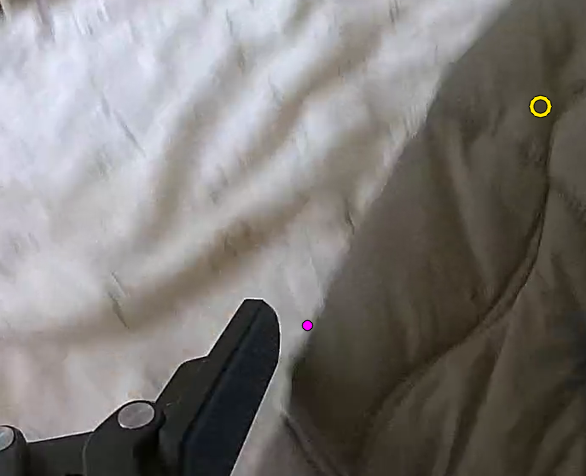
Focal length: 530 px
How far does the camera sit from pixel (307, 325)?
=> 7.7 inches
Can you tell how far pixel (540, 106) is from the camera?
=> 5.7 inches
